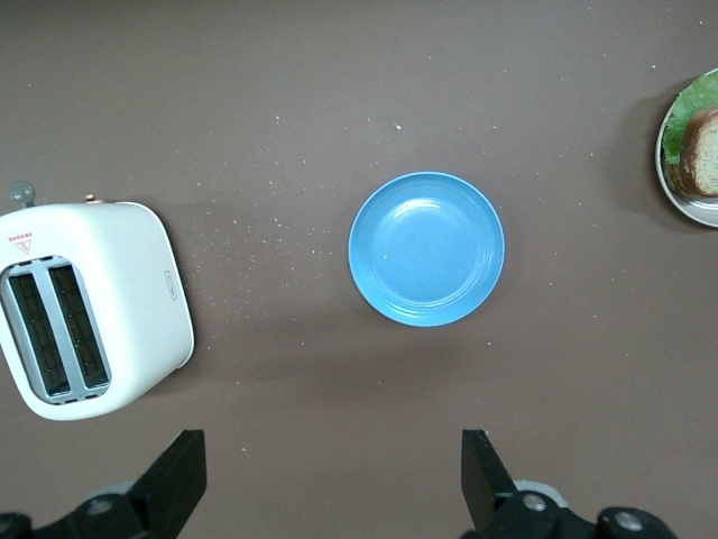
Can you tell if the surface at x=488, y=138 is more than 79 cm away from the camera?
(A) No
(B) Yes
(A)

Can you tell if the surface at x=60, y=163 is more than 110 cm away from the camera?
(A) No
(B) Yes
(A)

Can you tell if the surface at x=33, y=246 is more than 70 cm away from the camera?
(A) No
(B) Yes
(A)

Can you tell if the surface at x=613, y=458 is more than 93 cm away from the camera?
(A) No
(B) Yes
(A)

